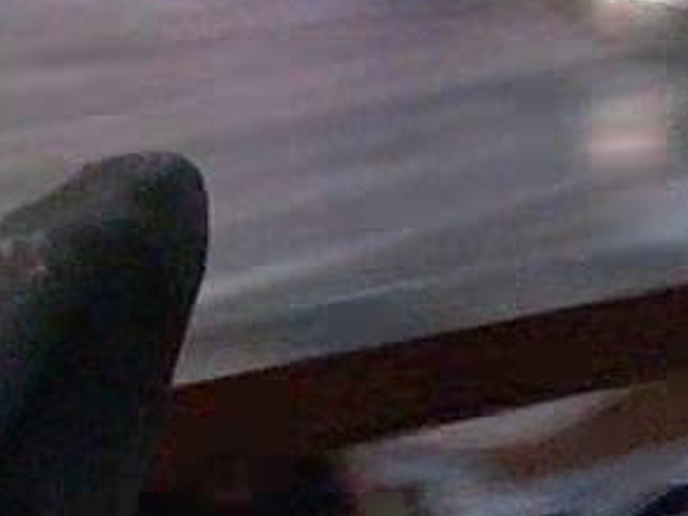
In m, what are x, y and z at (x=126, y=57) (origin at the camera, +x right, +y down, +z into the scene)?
(-0.059, -0.055, 0.267)

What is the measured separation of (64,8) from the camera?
290 mm

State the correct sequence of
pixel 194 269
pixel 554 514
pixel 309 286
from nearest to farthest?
1. pixel 194 269
2. pixel 309 286
3. pixel 554 514

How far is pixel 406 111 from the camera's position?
24.5 cm

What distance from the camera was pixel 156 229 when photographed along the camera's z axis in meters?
0.089

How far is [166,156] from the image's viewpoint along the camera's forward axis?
0.099 meters

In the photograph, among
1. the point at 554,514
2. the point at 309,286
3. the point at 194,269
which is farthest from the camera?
the point at 554,514

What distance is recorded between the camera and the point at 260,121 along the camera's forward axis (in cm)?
24.2

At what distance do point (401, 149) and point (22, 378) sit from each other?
172mm

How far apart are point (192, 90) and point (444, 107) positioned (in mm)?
66

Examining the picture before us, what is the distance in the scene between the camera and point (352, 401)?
0.688ft

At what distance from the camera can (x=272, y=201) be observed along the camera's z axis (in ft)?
0.718

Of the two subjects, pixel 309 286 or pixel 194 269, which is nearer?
pixel 194 269

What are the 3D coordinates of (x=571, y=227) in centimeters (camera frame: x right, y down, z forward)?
(5.1, -0.7, 21.4)

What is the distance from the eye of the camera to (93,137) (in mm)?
238

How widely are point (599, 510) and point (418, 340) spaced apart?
0.621m

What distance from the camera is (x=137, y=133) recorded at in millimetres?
239

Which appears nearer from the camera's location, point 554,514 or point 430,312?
point 430,312

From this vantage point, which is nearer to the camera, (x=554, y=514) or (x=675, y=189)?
(x=675, y=189)

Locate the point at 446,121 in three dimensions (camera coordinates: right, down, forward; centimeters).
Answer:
(2.6, -3.5, 24.1)

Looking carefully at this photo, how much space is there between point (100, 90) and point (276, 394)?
100mm

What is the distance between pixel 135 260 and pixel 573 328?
144 mm
